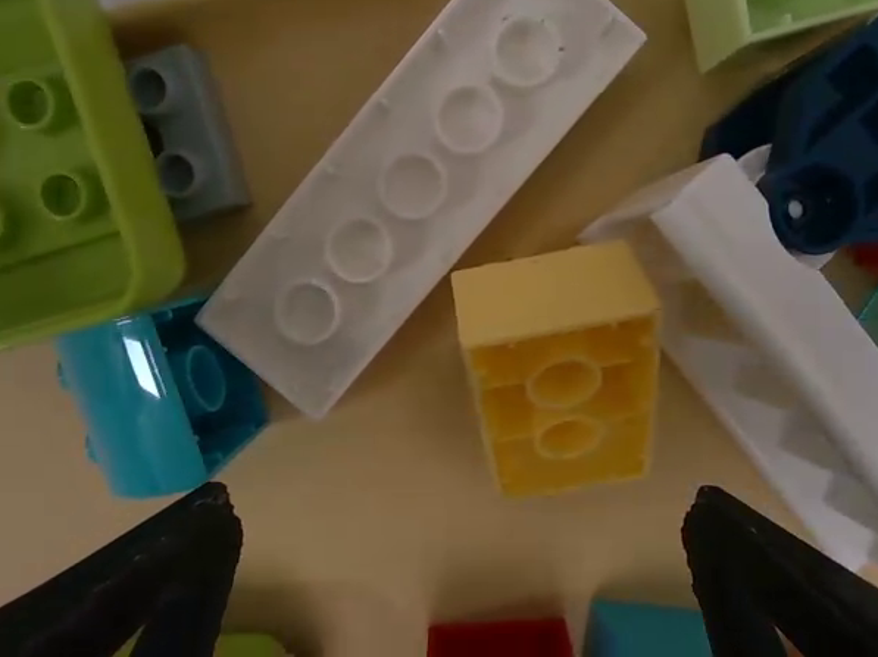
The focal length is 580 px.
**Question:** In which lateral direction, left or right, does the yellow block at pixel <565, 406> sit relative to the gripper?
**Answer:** The yellow block at pixel <565, 406>? right.

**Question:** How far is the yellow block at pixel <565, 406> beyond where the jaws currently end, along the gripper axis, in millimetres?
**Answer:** Roughly 15 mm ahead of the tips.

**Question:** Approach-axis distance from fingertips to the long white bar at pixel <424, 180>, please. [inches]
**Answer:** Estimated 1.6 in.

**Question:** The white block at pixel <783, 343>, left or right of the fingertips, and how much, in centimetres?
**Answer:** About 4.7 cm to the right.

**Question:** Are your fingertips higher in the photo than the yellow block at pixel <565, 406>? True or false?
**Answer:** False.

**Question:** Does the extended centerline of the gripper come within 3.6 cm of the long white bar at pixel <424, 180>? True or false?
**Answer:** false

